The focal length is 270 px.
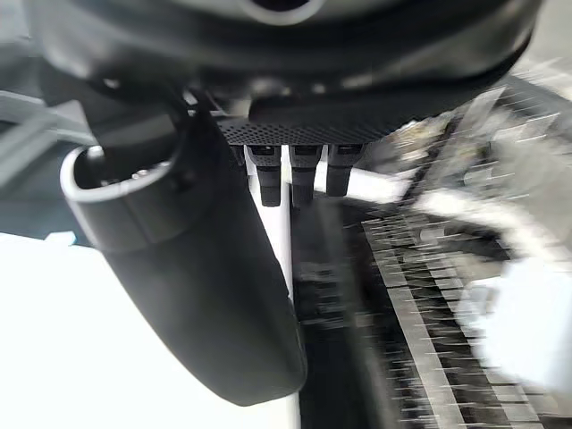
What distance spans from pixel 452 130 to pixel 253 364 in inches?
20.21

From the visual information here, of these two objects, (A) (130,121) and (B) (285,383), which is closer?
(A) (130,121)

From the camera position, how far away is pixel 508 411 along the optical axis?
0.33 m

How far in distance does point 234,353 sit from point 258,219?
31 millimetres

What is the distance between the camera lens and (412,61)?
4.5 cm

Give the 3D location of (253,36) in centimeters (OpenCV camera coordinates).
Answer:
(-0.6, -2.7, 4.0)

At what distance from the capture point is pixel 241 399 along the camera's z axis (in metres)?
0.07

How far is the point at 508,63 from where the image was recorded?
0.155 ft

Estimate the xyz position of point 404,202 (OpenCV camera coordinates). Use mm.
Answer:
(242, -35, 578)

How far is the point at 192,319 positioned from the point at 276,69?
0.161ft

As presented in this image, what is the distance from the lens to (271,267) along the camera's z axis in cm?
6.5

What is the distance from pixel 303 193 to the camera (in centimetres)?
16.8

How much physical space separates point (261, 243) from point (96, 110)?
0.04 m

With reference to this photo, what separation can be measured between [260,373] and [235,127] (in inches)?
2.43

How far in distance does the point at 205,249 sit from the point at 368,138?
0.05 m

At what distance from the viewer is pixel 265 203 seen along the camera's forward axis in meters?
0.17

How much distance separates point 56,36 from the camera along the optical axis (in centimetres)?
3.8

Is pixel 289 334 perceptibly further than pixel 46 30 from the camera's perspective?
Yes

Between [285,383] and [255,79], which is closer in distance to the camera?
[255,79]

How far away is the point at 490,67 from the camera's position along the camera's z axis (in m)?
0.05

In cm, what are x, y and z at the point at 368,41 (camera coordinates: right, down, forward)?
(1.2, -2.8, 4.2)
